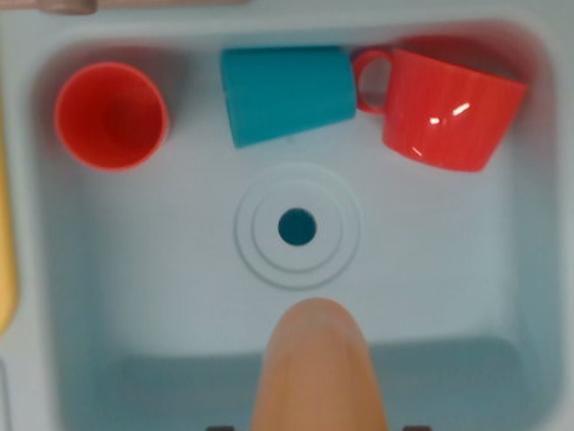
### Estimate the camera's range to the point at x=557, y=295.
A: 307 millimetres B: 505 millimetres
A

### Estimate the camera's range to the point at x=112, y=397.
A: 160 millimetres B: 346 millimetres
B

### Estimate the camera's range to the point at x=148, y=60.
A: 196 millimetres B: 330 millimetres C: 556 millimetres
B

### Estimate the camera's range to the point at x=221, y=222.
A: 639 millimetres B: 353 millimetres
B

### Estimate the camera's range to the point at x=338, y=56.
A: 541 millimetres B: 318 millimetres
B

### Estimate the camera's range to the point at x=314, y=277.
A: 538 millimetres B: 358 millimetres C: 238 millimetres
B

